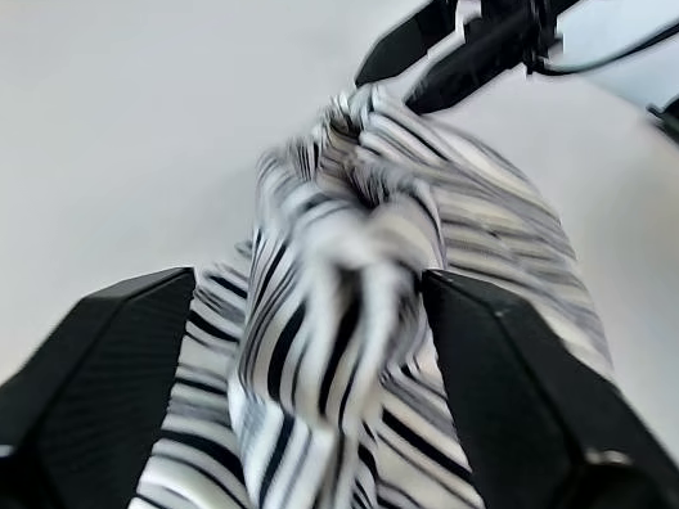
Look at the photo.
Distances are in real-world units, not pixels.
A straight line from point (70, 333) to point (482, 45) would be 21 cm long.
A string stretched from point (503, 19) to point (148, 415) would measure 23 cm.
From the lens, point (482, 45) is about 20 cm away.
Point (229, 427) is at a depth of 10 cm.
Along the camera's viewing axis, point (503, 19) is 21 cm out.
